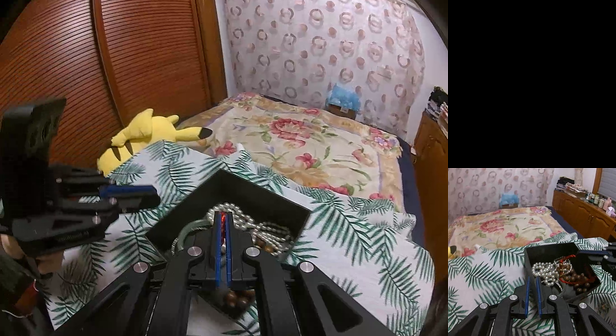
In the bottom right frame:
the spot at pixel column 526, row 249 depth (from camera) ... 0.20 m
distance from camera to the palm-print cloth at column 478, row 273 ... 0.21 m
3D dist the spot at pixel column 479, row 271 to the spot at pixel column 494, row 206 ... 1.86 m
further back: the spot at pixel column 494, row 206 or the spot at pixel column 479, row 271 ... The spot at pixel column 494, row 206
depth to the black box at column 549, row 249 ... 0.22 m
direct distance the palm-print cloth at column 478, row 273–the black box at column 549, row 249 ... 0.18 m
